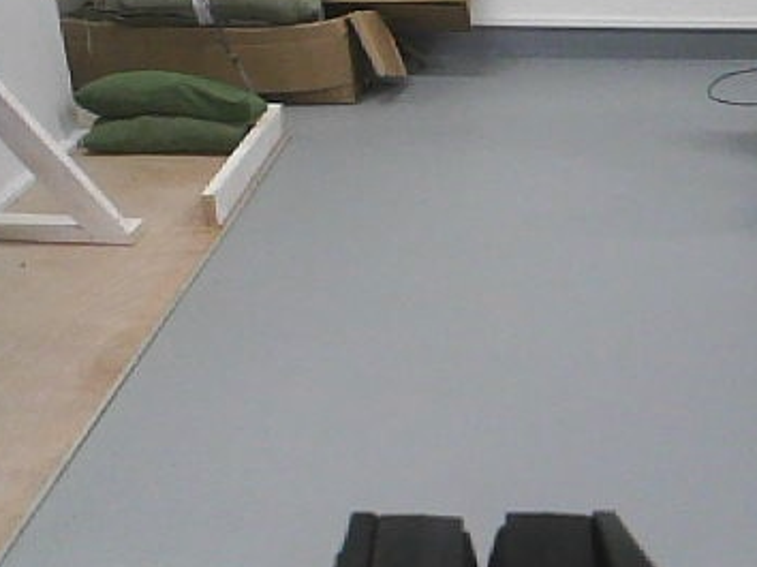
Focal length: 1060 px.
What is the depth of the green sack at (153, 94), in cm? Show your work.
Physical size ≈ 47.2 cm
Edges: (78, 91), (263, 100)
Size in the image = √((263 - 78)² + (100 - 91)²) = 185 px
Depth = focal length · physical size / size in the image = 1060 · 47.2 / 185 = 270.4 cm
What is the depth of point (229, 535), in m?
1.487
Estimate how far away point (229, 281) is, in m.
2.180
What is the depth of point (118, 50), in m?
3.150
